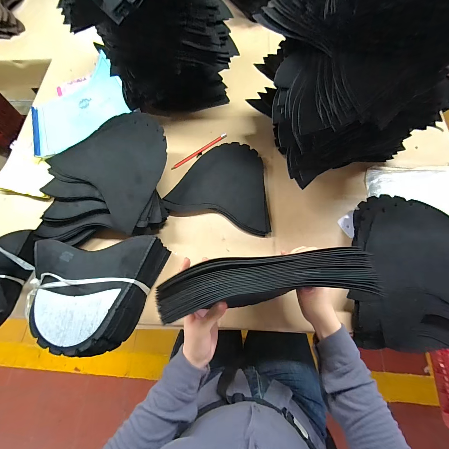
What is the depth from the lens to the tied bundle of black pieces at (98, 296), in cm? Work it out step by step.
Edges: (34, 254), (170, 254)
Actual span across the view ≈ 28.0 cm
Span in the image = 170 − 34 = 136 px
Focal length ≈ 230 px
Distance = focal length × actual span ÷ span in the image = 230 × 28.0 ÷ 136 = 47.4 cm
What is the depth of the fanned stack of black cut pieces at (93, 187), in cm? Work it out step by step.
Edges: (125, 113), (125, 236)
Actual span across the view ≈ 29.1 cm
Span in the image = 236 − 113 = 123 px
Distance = focal length × actual span ÷ span in the image = 230 × 29.1 ÷ 123 = 54.4 cm
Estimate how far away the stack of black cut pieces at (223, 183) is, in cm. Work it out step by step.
Edges: (162, 200), (267, 200)
Actual span across the view ≈ 26.2 cm
Span in the image = 267 − 162 = 105 px
Distance = focal length × actual span ÷ span in the image = 230 × 26.2 ÷ 105 = 57.4 cm
